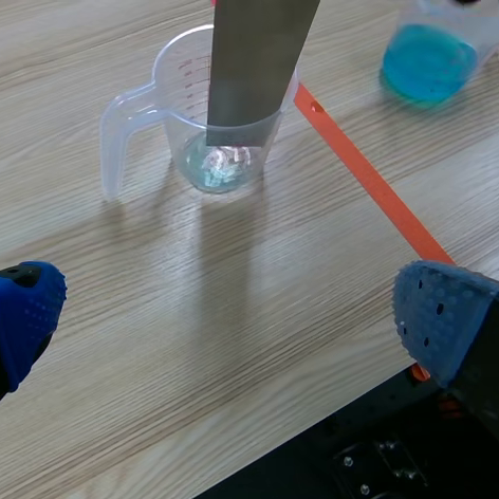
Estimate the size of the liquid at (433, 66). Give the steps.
Real span ≈ 7.1 cm
Edge pixels: (388, 49), (467, 80)
Span in the image = sqrt((467 - 388)^2 + (80 - 49)^2) = 85 px
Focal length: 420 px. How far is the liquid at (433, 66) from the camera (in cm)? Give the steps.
Depth = focal length * real span / span in the image = 420 * 7.1 / 85 = 35.1 cm
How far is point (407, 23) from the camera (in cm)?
33.5
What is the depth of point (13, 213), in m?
0.318
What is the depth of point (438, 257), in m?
0.309
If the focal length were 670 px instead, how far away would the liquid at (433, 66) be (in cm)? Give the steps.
Depth = focal length * real span / span in the image = 670 * 7.1 / 85 = 56.0 cm
